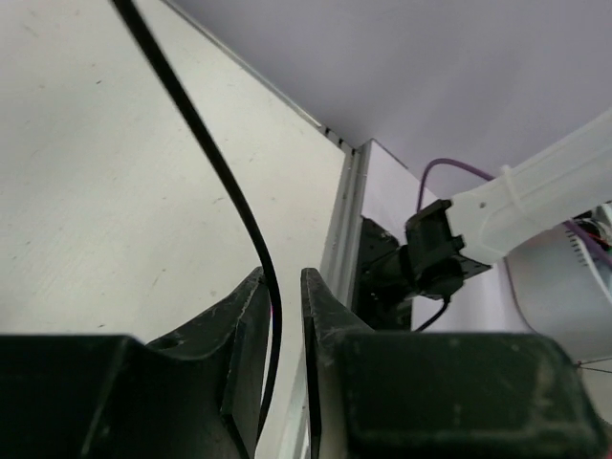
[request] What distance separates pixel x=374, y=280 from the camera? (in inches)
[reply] 18.1in or so.
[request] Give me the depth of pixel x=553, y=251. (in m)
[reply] About 0.697m.
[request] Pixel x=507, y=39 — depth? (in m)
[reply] Pixel x=507, y=39 sits about 0.503m away.
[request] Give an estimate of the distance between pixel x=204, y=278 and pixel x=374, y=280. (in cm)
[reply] 21.6cm
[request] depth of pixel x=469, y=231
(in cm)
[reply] Around 35.3cm.
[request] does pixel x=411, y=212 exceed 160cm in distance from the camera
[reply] No
